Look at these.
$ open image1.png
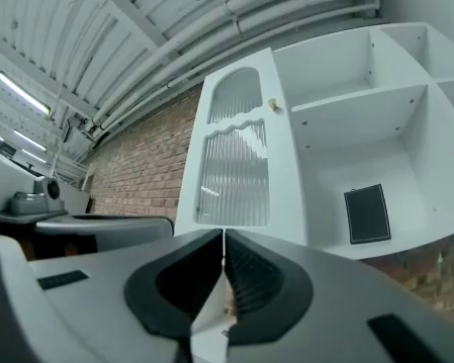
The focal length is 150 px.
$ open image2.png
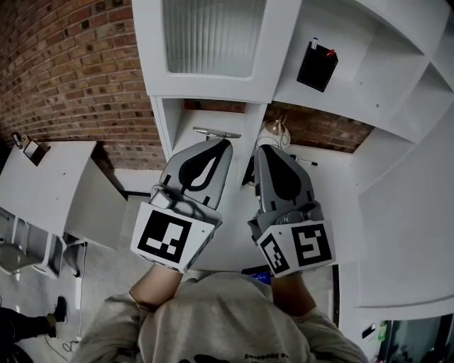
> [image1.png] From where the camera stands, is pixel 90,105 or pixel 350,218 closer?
pixel 350,218
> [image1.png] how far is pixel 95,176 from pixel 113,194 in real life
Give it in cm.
109.1cm
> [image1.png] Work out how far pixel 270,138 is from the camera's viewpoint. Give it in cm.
31.3cm
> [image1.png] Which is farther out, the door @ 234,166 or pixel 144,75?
pixel 144,75
